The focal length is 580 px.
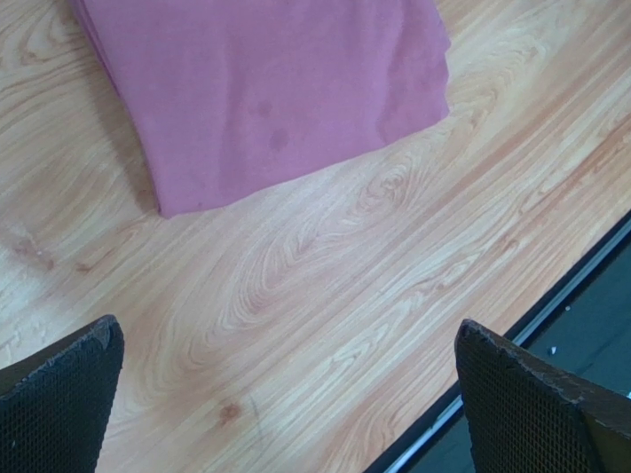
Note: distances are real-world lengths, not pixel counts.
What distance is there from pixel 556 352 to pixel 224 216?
1.037 feet

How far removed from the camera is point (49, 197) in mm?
340

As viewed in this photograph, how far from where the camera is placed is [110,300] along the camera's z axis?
0.36m

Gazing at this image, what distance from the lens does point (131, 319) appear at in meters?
0.37

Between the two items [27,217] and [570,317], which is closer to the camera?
[27,217]

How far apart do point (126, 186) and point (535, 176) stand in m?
0.32

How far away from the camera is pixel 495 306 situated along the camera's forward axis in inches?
18.74

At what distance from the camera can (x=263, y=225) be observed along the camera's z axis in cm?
39.3

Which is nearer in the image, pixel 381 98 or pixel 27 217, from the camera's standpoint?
pixel 27 217

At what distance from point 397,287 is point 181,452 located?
196 mm

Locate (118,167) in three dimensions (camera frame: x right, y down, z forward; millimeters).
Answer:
(-123, -43, 354)

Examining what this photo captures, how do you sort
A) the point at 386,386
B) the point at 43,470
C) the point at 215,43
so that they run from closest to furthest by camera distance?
the point at 43,470 → the point at 215,43 → the point at 386,386

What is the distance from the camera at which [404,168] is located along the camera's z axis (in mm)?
430

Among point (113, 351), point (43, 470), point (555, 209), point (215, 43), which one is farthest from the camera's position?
point (555, 209)

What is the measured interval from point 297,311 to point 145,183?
138 millimetres

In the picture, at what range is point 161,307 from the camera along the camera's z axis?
372 millimetres

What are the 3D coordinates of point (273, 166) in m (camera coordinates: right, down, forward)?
(-0.029, -0.047, 0.392)

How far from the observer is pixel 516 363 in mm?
111

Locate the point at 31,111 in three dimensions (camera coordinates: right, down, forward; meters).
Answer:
(-0.167, -0.073, 0.332)

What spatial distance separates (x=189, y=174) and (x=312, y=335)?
14.5 centimetres

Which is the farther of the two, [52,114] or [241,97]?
[241,97]

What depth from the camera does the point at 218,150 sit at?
37.7cm

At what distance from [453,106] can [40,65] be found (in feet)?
0.94
